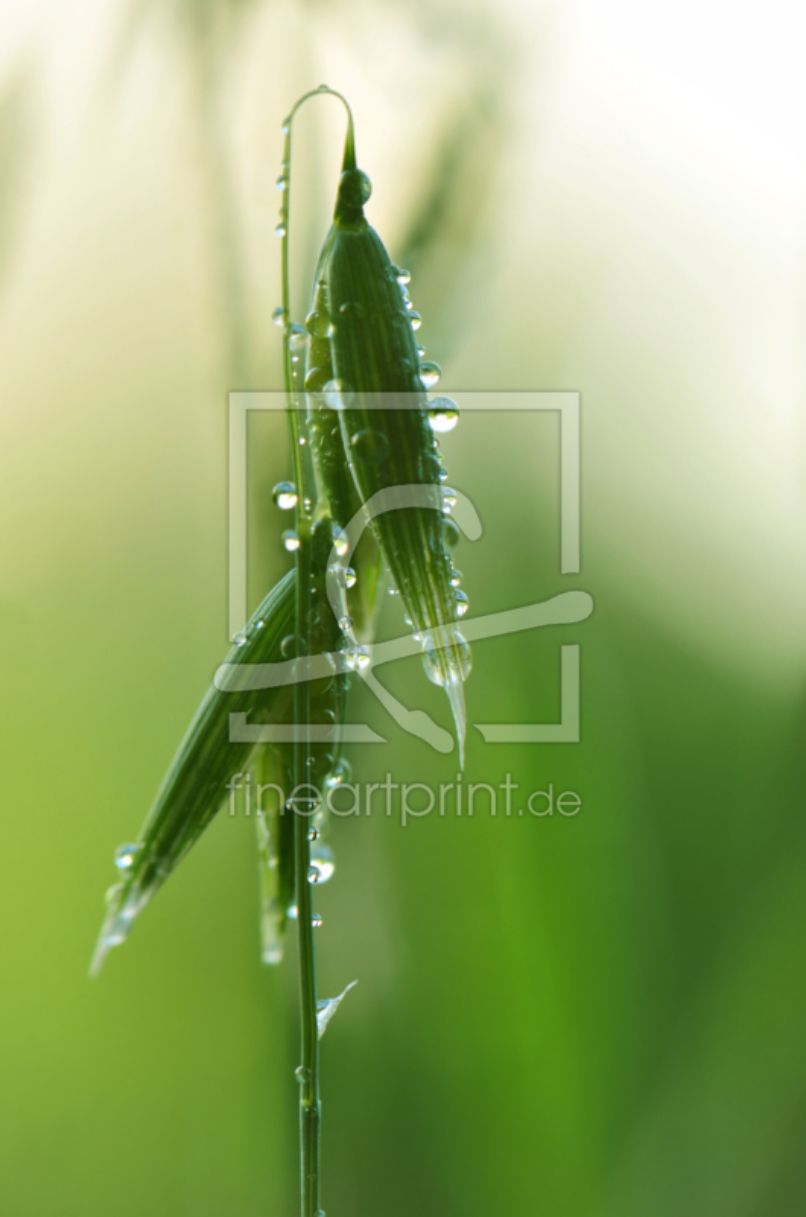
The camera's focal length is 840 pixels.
camera depth of the ribbed seed husk located at (x=390, y=431) - 32 millimeters
camera depth of the point at (x=137, y=873) - 33 millimeters
distance from camera to the point at (x=225, y=712) - 35 millimeters
estimated depth of the point at (x=242, y=683) - 36 millimeters
the point at (x=283, y=753) → the ribbed seed husk located at (x=390, y=431) length - 14 millimeters
